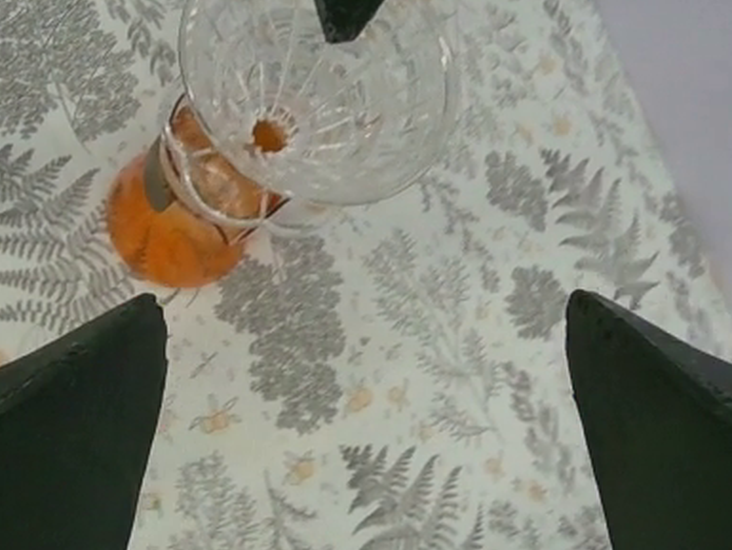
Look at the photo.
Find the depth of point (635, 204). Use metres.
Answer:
roughly 0.654 m
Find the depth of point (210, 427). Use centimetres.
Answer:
roughly 44.8 cm
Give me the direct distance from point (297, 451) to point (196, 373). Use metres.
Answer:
roughly 0.079 m
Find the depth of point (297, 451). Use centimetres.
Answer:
roughly 46.9 cm
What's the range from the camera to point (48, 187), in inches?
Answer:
roughly 17.1 in
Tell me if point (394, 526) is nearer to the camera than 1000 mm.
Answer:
yep
